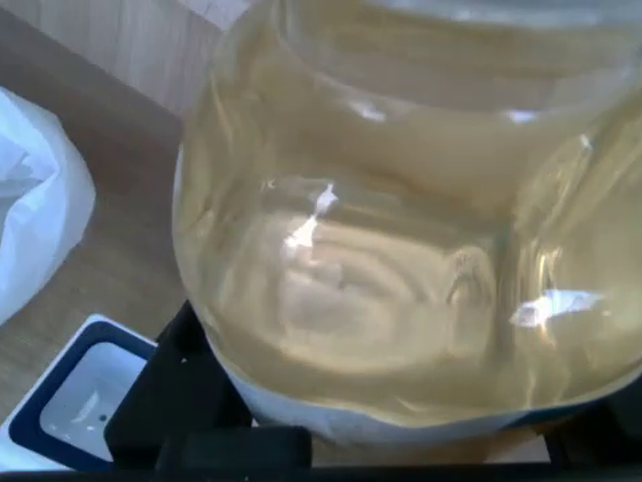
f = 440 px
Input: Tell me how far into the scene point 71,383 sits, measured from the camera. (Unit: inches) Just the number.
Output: 12.5
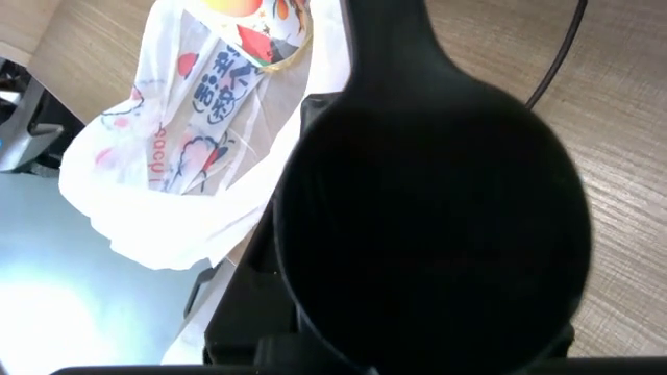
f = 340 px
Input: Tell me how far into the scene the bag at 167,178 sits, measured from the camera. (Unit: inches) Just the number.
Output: 13.8
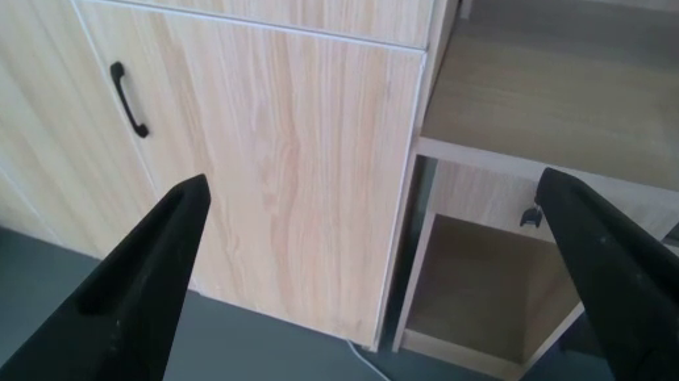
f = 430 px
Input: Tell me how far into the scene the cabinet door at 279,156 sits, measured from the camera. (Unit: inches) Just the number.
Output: 26.6
